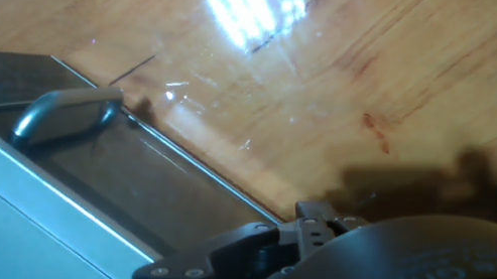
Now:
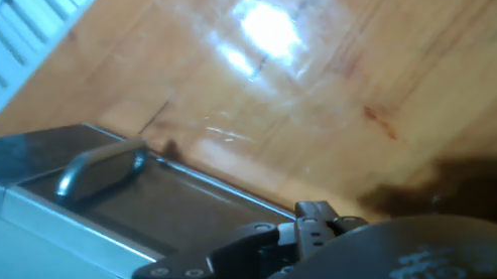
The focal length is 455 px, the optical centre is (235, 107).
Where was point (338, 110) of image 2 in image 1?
[336, 110]
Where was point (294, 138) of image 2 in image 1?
[282, 128]
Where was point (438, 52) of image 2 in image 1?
[455, 75]
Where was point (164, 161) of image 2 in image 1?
[135, 120]
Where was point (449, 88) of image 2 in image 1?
[456, 114]
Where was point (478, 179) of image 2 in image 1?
[459, 215]
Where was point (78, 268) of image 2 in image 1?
[21, 228]
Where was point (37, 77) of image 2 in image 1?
out of view
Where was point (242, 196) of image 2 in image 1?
[212, 178]
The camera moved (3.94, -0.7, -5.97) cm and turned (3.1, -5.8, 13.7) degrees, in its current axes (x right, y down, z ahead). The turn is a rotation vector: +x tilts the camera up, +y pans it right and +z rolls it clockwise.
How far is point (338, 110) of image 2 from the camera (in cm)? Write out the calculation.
In image 1: (336, 110)
Lens distortion: small
With the camera's turn undone = (336, 110) rotated by (-3.1, 5.8, -13.7) degrees = (386, 105)
Shift in x = 386 - 338 = 48 px
Pixels from centre = 386 - 235 = 151 px
Depth = (focal length * move right - pixels from centre * move ahead) / shift = (455 * 3.94 - 151 * (-5.97)) / 48 = (1792.7 - (-901.47)) / 48 = 2694.17 / 48 = 56.1 cm
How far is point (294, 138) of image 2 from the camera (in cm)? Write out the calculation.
In image 1: (282, 128)
Lens distortion: small
With the camera's turn undone = (282, 128) rotated by (-3.1, 5.8, -13.7) degrees = (336, 136)
Shift in x = 336 - 294 = 42 px
Pixels from centre = 336 - 235 = 101 px
Depth = (focal length * move right - pixels from centre * move ahead) / shift = (455 * 3.94 - 101 * (-5.97)) / 42 = (1792.7 - (-602.97)) / 42 = 2395.67 / 42 = 57.0 cm
